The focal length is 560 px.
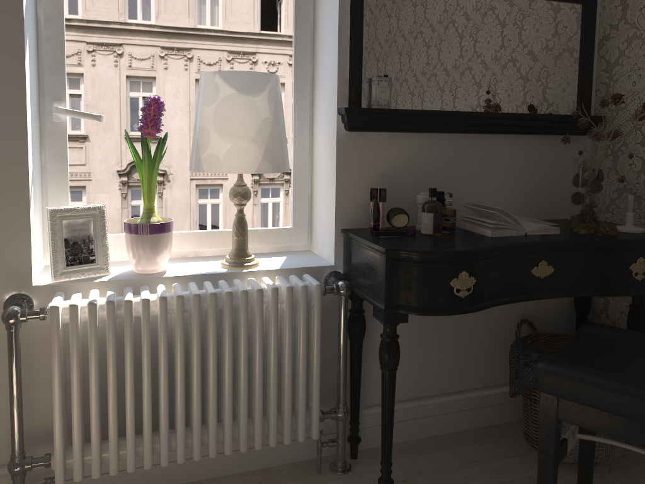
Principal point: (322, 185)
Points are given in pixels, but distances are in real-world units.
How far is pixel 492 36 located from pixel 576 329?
124 cm

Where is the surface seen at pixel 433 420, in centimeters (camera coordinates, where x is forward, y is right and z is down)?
(213, 42, 90)

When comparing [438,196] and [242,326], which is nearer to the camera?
[242,326]

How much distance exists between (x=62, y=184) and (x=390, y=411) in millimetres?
1296

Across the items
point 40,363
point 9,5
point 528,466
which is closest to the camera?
point 9,5

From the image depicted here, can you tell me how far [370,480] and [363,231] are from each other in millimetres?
831

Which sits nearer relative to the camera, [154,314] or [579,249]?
[154,314]

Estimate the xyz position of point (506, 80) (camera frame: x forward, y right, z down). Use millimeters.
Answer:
(2117, 702, -402)

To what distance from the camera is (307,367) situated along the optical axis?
1.86 metres

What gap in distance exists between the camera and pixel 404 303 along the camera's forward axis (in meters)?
1.64

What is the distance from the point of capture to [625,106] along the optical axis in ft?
7.00

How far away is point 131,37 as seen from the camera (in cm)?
190

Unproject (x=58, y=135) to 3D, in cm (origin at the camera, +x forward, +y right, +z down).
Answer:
(184, -88, -17)

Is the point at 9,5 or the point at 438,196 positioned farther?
the point at 438,196

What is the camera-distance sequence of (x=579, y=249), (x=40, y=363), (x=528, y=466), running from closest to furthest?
(x=40, y=363), (x=579, y=249), (x=528, y=466)

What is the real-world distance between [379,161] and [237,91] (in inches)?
22.3

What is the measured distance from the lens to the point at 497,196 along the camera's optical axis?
216 cm

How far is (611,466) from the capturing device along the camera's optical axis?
6.45 ft

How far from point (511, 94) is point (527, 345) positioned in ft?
3.08

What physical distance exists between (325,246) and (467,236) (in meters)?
0.51

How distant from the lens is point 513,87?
2128 mm

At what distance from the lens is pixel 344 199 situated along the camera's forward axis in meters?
1.94

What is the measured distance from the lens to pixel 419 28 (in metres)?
1.97
